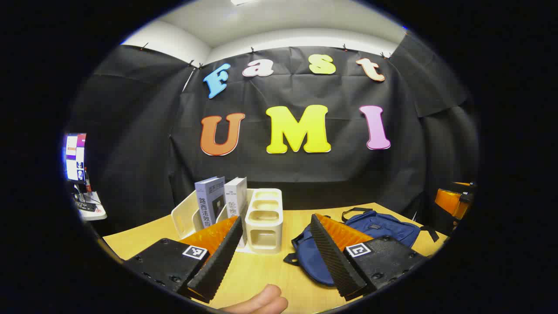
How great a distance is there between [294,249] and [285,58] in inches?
46.87

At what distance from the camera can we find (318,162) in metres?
0.69

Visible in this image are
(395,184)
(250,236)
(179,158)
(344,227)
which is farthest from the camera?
(179,158)

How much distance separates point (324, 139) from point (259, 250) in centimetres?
63.0

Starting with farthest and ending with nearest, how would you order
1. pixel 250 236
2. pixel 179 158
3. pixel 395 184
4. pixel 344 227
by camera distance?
pixel 179 158, pixel 395 184, pixel 250 236, pixel 344 227

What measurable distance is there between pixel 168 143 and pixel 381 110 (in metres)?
1.41

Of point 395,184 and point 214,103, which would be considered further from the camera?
point 214,103

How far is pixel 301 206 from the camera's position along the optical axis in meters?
0.69

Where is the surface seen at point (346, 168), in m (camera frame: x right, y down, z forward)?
(0.363, 0.057, 0.665)

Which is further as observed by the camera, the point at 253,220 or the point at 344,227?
the point at 253,220

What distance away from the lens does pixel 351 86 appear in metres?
0.66

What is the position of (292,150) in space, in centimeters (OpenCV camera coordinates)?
(7.3, -4.8, 70.3)

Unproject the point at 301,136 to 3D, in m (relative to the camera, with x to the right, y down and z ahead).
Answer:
(0.119, -0.134, 0.700)

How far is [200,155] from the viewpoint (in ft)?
2.50

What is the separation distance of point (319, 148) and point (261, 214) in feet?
1.58

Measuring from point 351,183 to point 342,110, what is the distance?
1.519ft

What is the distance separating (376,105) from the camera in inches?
24.30

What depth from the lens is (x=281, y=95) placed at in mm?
724

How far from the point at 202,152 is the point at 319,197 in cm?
74.1

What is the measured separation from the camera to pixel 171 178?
74.6cm

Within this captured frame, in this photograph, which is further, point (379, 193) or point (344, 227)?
point (379, 193)

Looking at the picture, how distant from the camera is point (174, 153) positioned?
0.76m

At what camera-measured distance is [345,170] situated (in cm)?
66.7
